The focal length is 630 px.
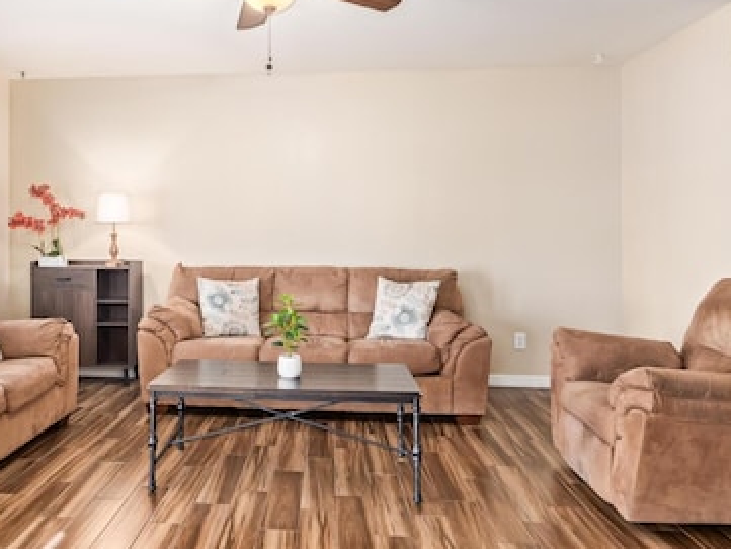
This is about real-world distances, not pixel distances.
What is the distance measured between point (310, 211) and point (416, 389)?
8.21ft

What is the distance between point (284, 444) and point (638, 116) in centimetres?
353

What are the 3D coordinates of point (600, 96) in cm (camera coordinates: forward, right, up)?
(522, 181, 142)

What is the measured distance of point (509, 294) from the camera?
5.27 m

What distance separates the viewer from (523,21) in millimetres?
3962

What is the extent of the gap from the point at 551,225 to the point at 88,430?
3.77 metres

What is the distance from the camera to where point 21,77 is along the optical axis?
4836 mm

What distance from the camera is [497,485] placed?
3.21 meters

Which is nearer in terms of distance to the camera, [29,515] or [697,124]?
[29,515]

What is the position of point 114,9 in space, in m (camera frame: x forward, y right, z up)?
(3.38, -1.45, 1.54)

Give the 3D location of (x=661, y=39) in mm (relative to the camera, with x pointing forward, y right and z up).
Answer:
(4513, 1954, 1596)

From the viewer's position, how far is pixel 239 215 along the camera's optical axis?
512 centimetres

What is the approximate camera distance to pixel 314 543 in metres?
2.45

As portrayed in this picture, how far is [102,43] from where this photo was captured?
4.01m

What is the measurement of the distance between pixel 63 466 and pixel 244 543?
4.11 ft

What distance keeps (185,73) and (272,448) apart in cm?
312

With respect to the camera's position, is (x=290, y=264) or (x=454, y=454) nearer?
(x=454, y=454)

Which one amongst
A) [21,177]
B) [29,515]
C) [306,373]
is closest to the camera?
[29,515]

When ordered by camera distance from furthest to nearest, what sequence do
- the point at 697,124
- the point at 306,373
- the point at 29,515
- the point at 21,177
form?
the point at 21,177 > the point at 697,124 > the point at 306,373 > the point at 29,515

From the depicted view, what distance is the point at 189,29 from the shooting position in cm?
379

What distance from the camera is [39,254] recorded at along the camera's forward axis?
498cm

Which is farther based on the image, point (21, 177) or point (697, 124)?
point (21, 177)

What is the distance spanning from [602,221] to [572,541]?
10.4 feet
